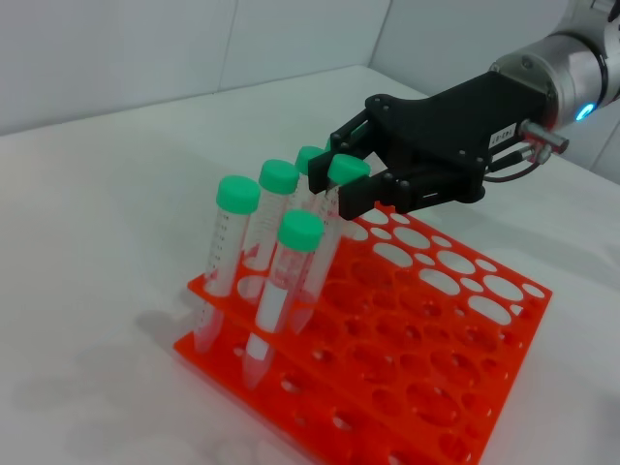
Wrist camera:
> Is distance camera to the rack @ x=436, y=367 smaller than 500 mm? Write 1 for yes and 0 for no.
1
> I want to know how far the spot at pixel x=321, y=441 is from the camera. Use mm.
The camera is 314 mm from the spot at pixel x=321, y=441.
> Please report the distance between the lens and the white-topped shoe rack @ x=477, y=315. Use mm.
No white-topped shoe rack in view, so I can't say.
